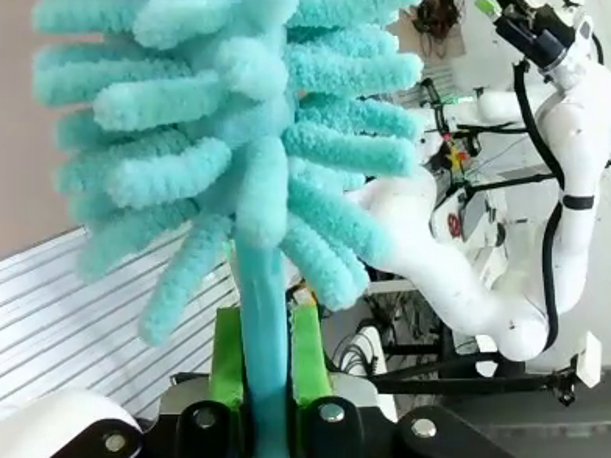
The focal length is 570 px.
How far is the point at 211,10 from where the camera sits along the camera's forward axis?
0.289 feet

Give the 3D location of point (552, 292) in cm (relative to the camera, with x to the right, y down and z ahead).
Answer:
(45.5, 11.8, 97.3)

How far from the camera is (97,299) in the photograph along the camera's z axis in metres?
0.86

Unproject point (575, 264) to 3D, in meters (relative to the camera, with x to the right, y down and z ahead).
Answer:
(0.494, 0.067, 0.955)

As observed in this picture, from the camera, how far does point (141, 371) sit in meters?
0.92

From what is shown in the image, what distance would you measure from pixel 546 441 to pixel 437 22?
8.620 ft

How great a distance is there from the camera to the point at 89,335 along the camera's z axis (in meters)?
0.83

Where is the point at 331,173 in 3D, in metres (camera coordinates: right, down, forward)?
(0.005, -0.011, 0.113)

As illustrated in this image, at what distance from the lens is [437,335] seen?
10.704ft

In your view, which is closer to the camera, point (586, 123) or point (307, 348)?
point (307, 348)

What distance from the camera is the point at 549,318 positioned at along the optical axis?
1.00 m

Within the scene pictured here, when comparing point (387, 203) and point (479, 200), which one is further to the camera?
point (479, 200)

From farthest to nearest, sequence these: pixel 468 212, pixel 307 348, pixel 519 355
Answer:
pixel 468 212 > pixel 519 355 > pixel 307 348

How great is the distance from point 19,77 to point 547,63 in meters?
0.77

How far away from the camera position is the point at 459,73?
3.42m

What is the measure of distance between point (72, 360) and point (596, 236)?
3.65 m

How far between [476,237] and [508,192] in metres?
0.79

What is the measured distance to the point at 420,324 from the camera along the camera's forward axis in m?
3.35

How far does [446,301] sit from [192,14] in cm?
100.1

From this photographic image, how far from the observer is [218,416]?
109 mm

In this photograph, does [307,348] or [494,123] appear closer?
[307,348]

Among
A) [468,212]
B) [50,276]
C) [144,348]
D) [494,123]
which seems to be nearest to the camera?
[50,276]
